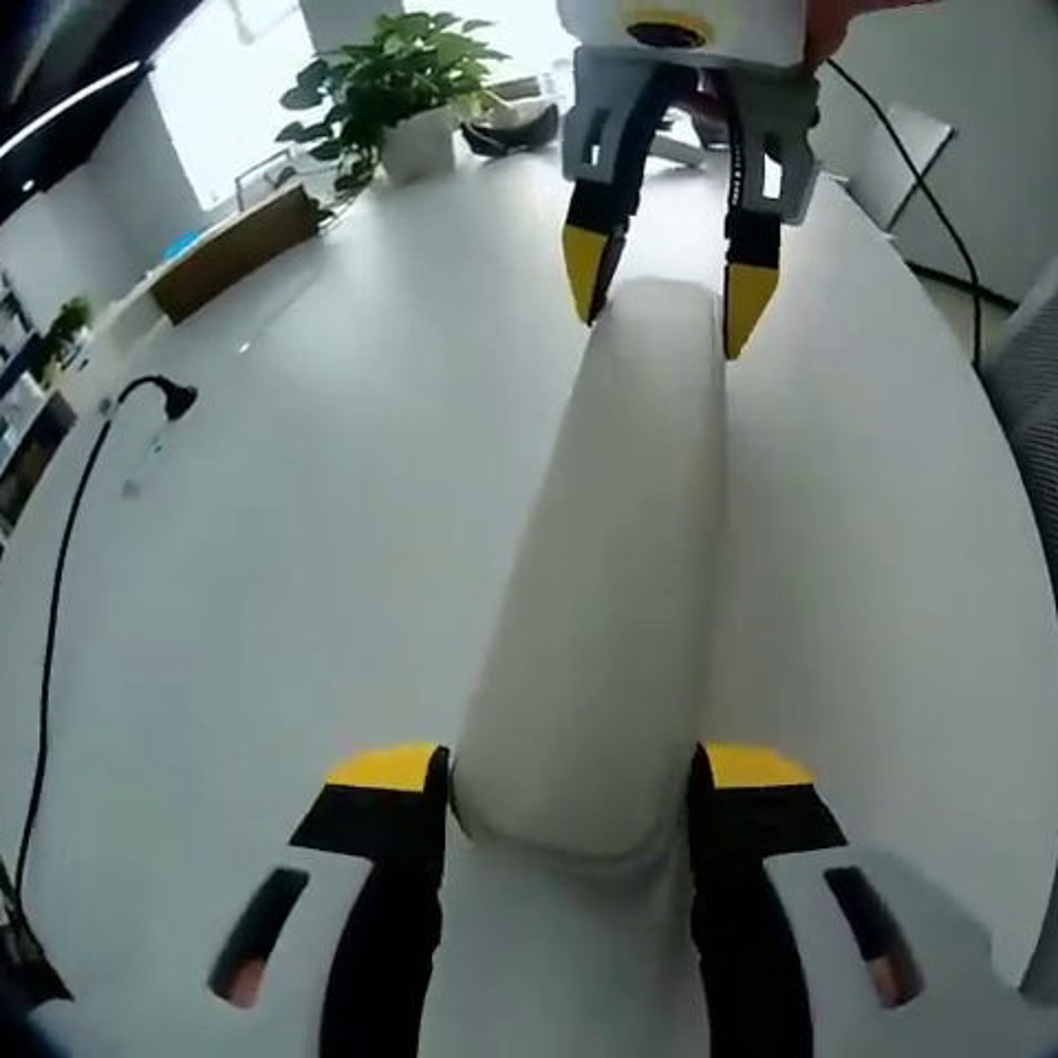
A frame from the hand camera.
Prompt: So how far is the long cream-white cutlery case at 613,552 from the white table at 272,552? (Unit: centimeters) Roughly is fine.
Response: About 17cm

Prompt: What gripper opening do I need for the long cream-white cutlery case at 613,552? (Unit: centimeters) Roughly is fine.
Response: About 5cm

Prompt: Which of the long cream-white cutlery case at 613,552 and the wooden box at 239,250 is at the front, depth-wise?
Response: The long cream-white cutlery case

